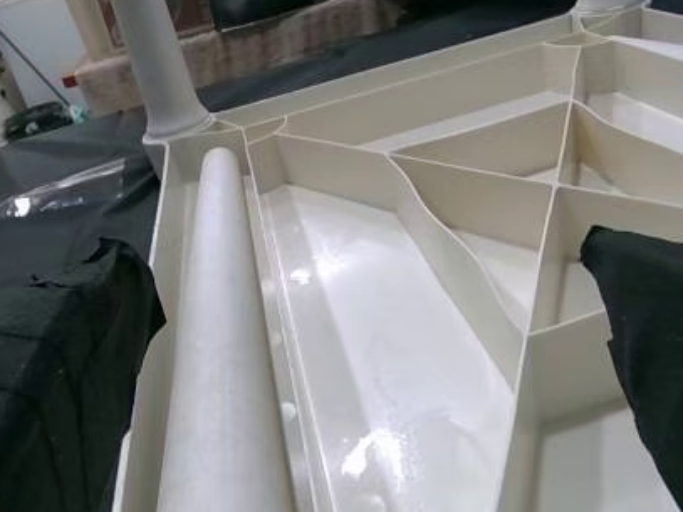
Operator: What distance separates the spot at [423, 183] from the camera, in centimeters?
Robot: Roughly 33.5 centimeters
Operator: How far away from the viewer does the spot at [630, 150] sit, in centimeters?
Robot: Roughly 31.5 centimeters
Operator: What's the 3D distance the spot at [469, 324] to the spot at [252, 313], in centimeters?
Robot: Roughly 7.9 centimeters
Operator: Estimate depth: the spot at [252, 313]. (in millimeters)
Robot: Roughly 243 millimeters
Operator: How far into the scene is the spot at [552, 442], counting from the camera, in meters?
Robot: Roughly 0.200 meters
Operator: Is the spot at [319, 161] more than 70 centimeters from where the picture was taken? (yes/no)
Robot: No
